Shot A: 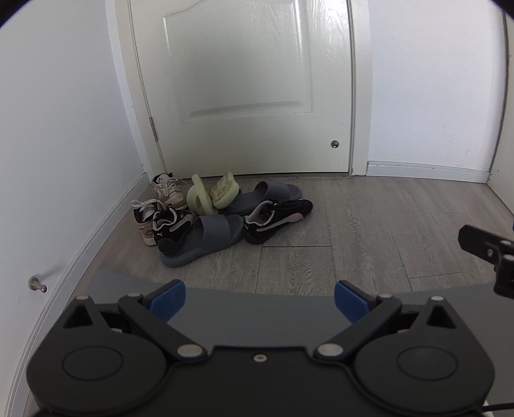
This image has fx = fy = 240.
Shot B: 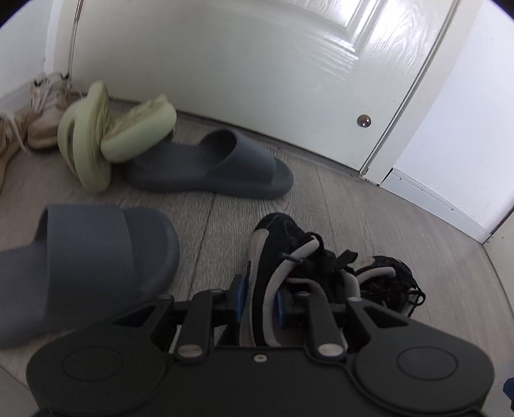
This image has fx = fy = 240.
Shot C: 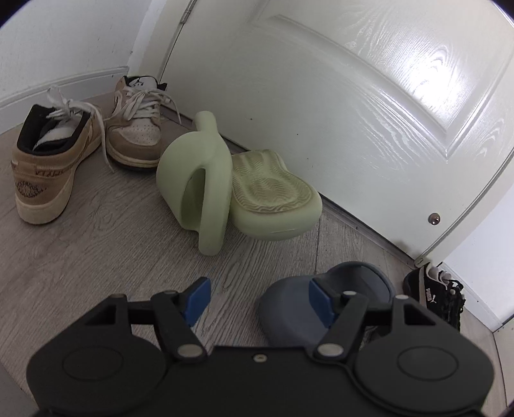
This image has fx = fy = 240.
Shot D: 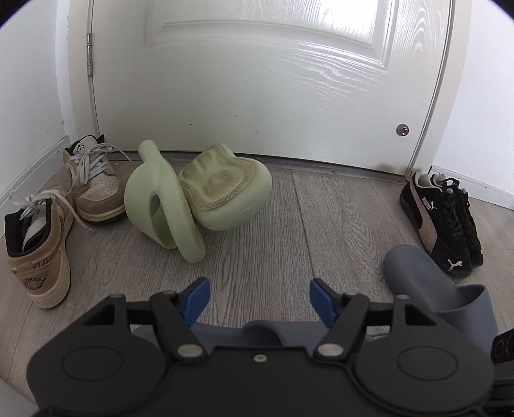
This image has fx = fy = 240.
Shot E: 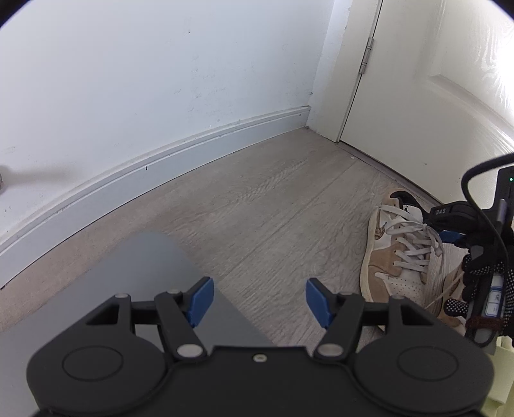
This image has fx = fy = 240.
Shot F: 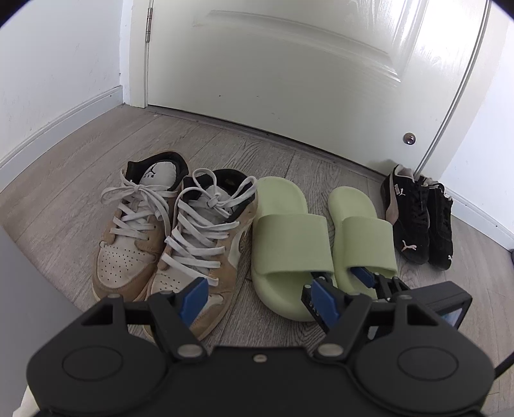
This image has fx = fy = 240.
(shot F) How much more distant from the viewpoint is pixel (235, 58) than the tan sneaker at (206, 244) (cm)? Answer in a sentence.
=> The additional distance from the camera to pixel (235, 58), beyond the tan sneaker at (206, 244), is 21.4 cm.
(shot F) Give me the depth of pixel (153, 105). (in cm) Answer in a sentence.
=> The distance between the camera and pixel (153, 105) comes out to 60.4 cm.
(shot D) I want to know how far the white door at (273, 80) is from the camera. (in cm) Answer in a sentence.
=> The white door at (273, 80) is at a depth of 40.7 cm.
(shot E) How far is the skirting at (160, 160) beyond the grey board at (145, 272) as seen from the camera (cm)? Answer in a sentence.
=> The depth gap between the grey board at (145, 272) and the farther skirting at (160, 160) is 9.1 cm.
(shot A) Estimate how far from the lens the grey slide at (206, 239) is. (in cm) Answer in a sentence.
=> Measured from the camera, the grey slide at (206, 239) is 64.0 cm away.
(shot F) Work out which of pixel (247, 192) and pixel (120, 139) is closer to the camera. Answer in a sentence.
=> Of pixel (247, 192) and pixel (120, 139), the lower depth value goes to pixel (247, 192).
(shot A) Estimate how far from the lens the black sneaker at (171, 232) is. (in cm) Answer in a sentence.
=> From the look of it, the black sneaker at (171, 232) is 62.6 cm from the camera.
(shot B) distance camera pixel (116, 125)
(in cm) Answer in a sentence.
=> Relative to the camera, pixel (116, 125) sits at a depth of 25.5 cm.
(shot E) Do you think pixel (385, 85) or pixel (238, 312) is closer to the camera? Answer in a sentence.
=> Between pixel (385, 85) and pixel (238, 312), the one that comes first in depth is pixel (238, 312).
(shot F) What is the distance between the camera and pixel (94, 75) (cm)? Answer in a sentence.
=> Pixel (94, 75) sits 44.9 cm from the camera.
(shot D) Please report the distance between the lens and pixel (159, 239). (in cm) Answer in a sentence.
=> The estimated depth of pixel (159, 239) from the camera is 27.7 cm.
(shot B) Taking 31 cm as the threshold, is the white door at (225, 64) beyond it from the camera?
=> Yep
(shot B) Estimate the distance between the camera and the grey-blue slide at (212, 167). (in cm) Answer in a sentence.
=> The grey-blue slide at (212, 167) lies at roughly 31.8 cm from the camera.
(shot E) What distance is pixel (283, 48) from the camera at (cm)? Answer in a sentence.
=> Measured from the camera, pixel (283, 48) is 40.0 cm away.
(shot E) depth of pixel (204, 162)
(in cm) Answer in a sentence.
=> The distance between the lens and pixel (204, 162) is 42.4 cm.
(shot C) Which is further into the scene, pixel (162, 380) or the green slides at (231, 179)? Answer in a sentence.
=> Given pixel (162, 380) and the green slides at (231, 179), the farther one from the lens is the green slides at (231, 179).
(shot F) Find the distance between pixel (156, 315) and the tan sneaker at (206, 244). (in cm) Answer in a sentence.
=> The Euclidean distance from pixel (156, 315) to the tan sneaker at (206, 244) measures 17.7 cm.
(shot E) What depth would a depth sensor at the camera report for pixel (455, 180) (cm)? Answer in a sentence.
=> From the lens, pixel (455, 180) is about 45.0 cm away.
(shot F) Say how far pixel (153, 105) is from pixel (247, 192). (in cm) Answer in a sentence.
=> Measured point to point, pixel (153, 105) and pixel (247, 192) are 56.0 cm apart.
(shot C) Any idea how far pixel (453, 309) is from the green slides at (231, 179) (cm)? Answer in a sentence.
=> The estimated distance from the green slides at (231, 179) to pixel (453, 309) is 48.0 cm.
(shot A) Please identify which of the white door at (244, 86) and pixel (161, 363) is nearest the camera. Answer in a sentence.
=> Out of the white door at (244, 86) and pixel (161, 363), closest to the camera is pixel (161, 363).
